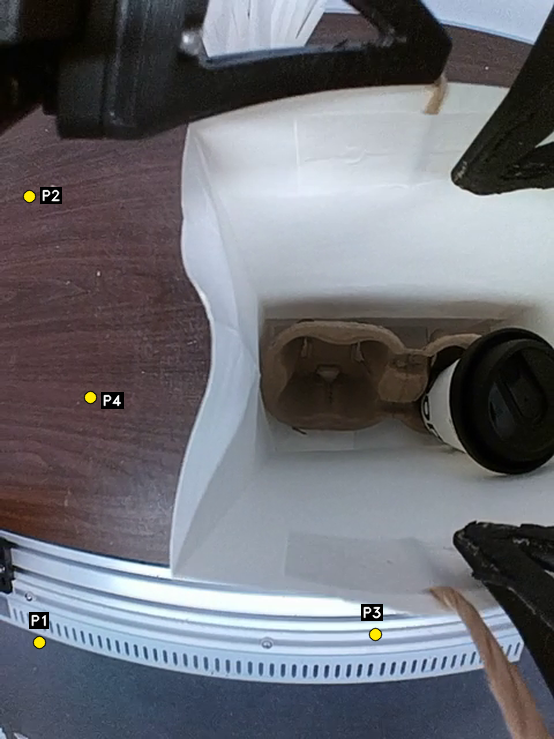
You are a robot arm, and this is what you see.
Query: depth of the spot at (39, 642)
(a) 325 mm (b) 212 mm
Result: a
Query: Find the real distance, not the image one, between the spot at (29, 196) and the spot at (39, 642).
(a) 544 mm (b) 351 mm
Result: a
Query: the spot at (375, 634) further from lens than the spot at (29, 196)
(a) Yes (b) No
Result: b
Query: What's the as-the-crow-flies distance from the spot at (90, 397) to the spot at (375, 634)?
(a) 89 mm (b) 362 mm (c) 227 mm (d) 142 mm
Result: b
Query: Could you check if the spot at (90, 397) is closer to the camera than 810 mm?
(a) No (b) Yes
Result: b
